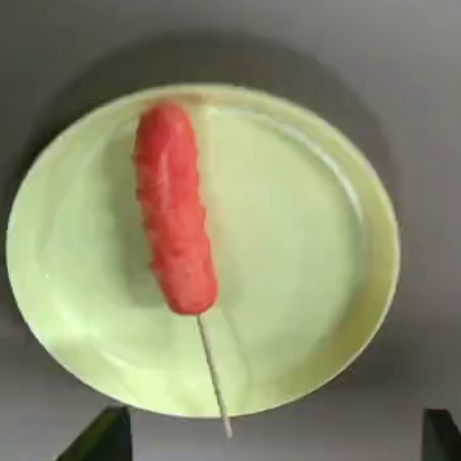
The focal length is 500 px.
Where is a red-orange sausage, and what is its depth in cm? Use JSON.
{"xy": [175, 207], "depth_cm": 21.1}
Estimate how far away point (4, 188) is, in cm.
22.5
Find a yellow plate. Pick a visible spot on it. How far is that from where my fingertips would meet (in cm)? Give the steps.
Where the fingertips would meet: at (279, 418), depth ≈ 15.6 cm
Yellow plate: at (290, 250), depth ≈ 26.0 cm
Forward = object depth - fingertip depth = 26.0 - 15.6 = 10.4 cm
Right of the fingertips ≈ 0.0 cm
Down from the fingertips ≈ -5.4 cm
Total distance = √(forward² + right² + down²) = √(10.4² + 0.0² + (-5.4)²) = 11.7 cm
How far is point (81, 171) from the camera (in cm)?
22.5
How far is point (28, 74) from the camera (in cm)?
20.3
